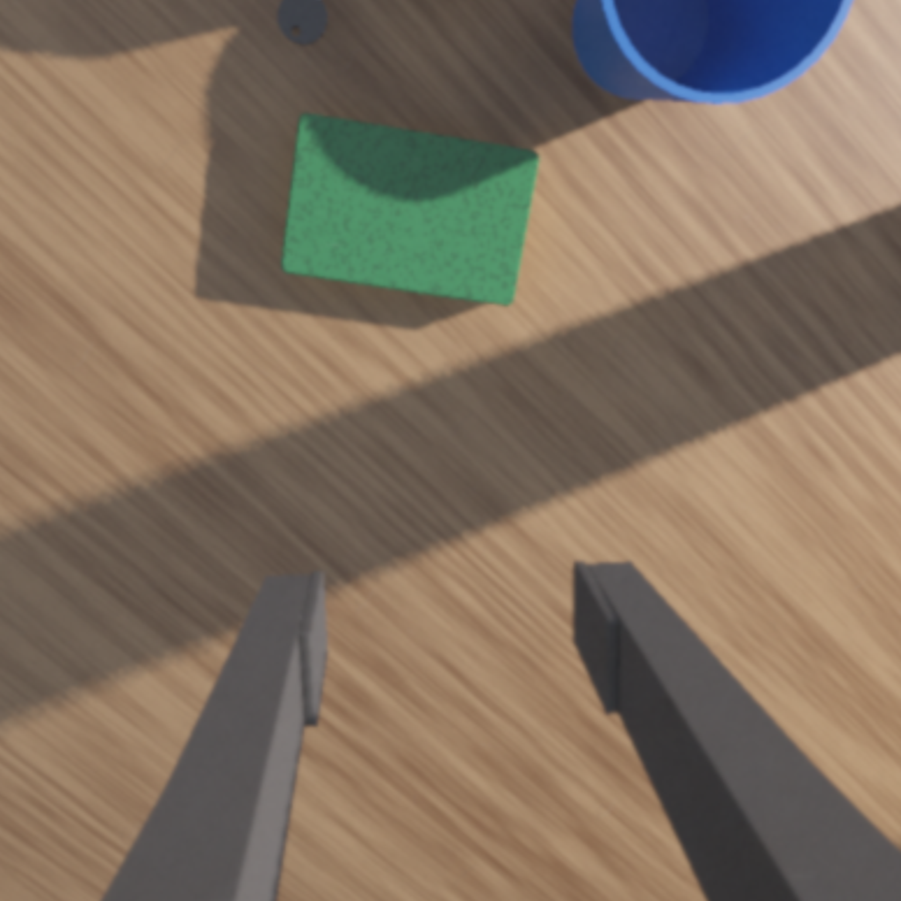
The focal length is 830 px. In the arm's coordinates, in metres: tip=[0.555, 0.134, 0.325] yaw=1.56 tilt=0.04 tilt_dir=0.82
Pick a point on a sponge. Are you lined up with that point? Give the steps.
Sponge: pixel (407, 210)
Where the gripper would land: (389, 335)
Error right in the picture ≈ 0.008 m
Error up in the picture ≈ 0.053 m
Picture right, in the arm's axes = (cos(yaw), sin(yaw)) = (cos(1.56), sin(1.56)) = (0.011, 1.000)
Picture up, in the arm's axes = (-sin(yaw), cos(yaw)) = (-1.000, 0.011)
Move = error right × picture right + error up × picture up = 0.008 × (0.011, 1.000) + 0.053 × (-1.000, 0.011) = (-0.053, 0.009) m
Target = tip + move = (0.555, 0.134) + (-0.053, 0.009) = (0.502, 0.143) m
Length of the move = √((-0.053)² + 0.009²) = 0.054 m
Lined up (within 0.02 m)? 0.054 ≥ 0.02, so no
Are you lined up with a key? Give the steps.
Key: pixel (310, 3)
Where the gripper would land: (389, 335)
Error right in the picture ≈ -0.026 m
Error up in the picture ≈ 0.136 m
Picture right, in the arm's axes = (cos(yaw), sin(yaw)) = (cos(1.56), sin(1.56)) = (0.011, 1.000)
Picture up, in the arm's axes = (-sin(yaw), cos(yaw)) = (-1.000, 0.011)
Move = error right × picture right + error up × picture up = -0.026 × (0.011, 1.000) + 0.136 × (-1.000, 0.011) = (-0.136, -0.025) m
Target = tip + move = (0.555, 0.134) + (-0.136, -0.025) = (0.419, 0.109) m
Length of the move = √((-0.136)² + (-0.025)²) = 0.138 m
Lined up (within 0.02 m)? 0.138 ≥ 0.02, so no
